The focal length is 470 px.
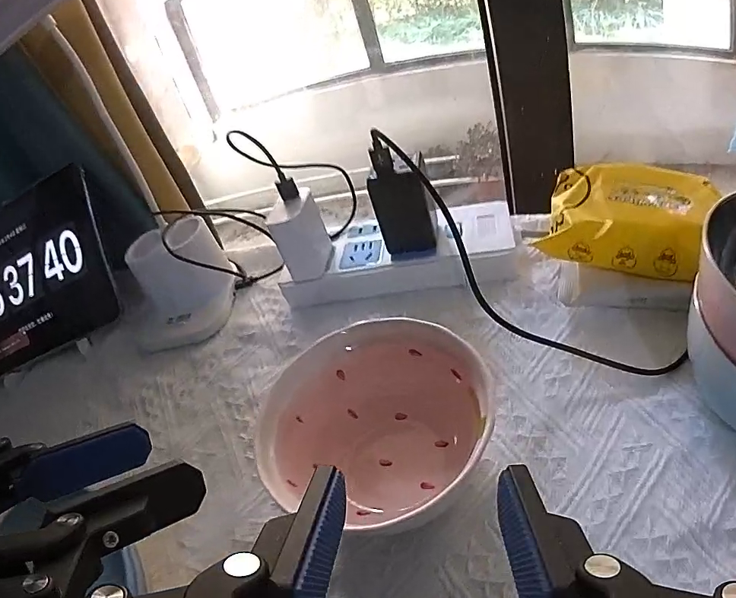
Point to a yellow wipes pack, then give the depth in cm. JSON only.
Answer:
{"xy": [624, 221], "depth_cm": 25.6}

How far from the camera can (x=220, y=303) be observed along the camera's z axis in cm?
40.5

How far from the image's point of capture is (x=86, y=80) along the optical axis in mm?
301

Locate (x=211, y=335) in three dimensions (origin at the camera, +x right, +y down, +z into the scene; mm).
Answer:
(-137, 29, 392)

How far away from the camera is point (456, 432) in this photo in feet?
0.792

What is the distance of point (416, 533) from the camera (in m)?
0.219

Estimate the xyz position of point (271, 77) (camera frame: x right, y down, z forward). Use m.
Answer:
(-0.431, -0.957, 1.840)

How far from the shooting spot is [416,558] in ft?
0.687

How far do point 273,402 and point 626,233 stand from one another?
0.758ft

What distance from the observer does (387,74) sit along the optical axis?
168.2 cm

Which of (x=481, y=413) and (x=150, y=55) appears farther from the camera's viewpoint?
(x=150, y=55)

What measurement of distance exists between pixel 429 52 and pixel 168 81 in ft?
3.585

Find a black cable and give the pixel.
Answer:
(543, 340)

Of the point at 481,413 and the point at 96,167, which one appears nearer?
the point at 481,413

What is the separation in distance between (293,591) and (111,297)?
43.8 centimetres

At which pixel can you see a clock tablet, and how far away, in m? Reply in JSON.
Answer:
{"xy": [27, 281], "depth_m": 0.421}

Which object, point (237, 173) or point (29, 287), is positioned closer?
point (29, 287)

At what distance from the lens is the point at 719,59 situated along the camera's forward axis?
1329 mm

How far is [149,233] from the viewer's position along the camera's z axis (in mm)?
420

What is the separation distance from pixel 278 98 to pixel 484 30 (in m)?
1.628
